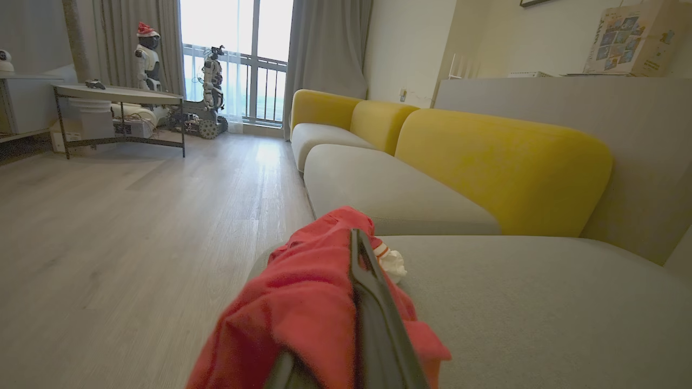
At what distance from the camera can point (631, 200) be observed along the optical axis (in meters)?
0.823

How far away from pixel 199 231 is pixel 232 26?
10.131 feet

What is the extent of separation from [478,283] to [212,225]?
1.161 meters

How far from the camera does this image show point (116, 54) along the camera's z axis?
2.751 metres

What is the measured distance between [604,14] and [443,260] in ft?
4.614

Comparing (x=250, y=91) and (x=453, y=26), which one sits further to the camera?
(x=250, y=91)

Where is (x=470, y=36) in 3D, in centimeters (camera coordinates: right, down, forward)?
(94.0, -117.3, 198.5)

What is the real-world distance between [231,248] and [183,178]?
3.169 ft

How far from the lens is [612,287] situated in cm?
53.7

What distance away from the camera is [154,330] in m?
0.697

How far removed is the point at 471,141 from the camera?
3.755 feet

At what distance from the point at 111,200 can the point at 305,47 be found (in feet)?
9.469

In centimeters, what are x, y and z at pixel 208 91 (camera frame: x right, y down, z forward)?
(-151.8, -114.1, 298.2)

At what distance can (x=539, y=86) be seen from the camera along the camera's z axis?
1185mm

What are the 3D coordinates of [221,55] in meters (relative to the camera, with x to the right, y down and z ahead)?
(-1.427, -1.588, 3.078)

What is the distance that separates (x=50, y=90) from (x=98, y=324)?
1.983 m

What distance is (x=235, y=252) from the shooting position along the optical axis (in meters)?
1.088

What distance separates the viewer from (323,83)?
355.5cm

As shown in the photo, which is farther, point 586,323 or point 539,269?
point 539,269

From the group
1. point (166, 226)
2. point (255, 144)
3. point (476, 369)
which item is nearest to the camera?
point (476, 369)

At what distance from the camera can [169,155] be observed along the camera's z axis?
2216 mm

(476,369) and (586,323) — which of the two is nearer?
(476,369)

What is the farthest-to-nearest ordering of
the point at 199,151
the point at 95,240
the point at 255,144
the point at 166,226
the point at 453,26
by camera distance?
the point at 255,144 → the point at 199,151 → the point at 453,26 → the point at 166,226 → the point at 95,240
